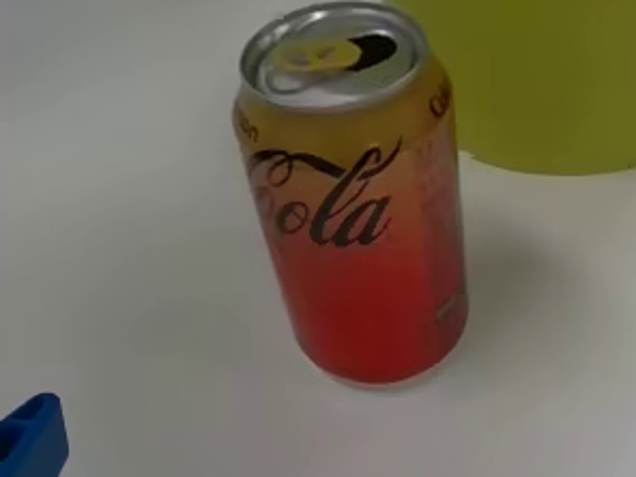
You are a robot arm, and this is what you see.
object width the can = 6cm
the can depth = 24cm
